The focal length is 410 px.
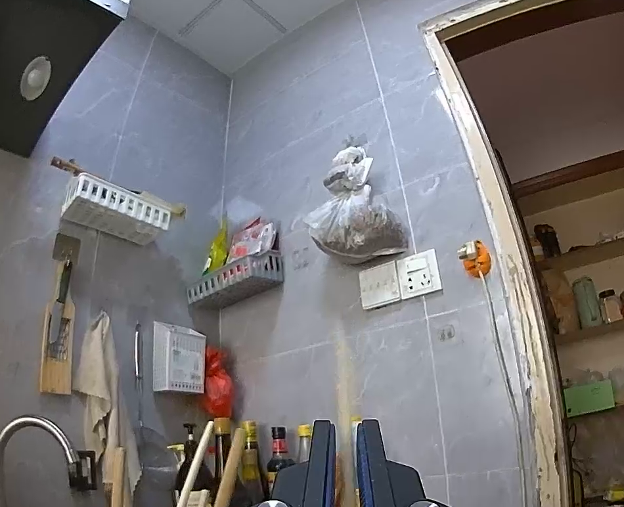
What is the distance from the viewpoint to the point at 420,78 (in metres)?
0.943

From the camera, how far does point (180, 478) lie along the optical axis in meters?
0.707

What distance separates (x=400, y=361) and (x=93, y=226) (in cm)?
74.3

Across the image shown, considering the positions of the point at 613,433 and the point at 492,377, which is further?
the point at 613,433

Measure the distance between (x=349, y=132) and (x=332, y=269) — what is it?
1.228ft

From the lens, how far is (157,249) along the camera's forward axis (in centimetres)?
101.1

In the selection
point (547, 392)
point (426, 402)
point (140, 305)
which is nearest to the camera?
point (547, 392)

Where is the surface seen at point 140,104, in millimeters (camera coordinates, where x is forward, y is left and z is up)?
(1112, 525, 477)

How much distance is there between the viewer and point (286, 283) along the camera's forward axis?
98.3cm

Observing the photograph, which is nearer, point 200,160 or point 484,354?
point 484,354

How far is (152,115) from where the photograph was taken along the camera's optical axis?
1139mm

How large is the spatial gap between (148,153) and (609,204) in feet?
6.908

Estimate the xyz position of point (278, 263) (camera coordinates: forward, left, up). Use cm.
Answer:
(99.6, 8.1, -2.3)

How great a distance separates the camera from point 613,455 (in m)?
1.289

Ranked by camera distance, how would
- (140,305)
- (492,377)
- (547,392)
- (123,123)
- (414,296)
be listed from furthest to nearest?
(123,123) → (140,305) → (414,296) → (492,377) → (547,392)

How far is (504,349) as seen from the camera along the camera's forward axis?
2.062 ft

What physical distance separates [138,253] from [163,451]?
0.483 meters

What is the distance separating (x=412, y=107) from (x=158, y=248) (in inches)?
28.68

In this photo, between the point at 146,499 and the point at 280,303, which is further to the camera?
the point at 280,303

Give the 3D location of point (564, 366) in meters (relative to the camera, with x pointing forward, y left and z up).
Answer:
(1.605, -1.210, -0.497)

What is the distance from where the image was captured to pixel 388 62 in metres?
1.028

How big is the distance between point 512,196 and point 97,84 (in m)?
1.139

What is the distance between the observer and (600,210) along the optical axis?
172.5 centimetres
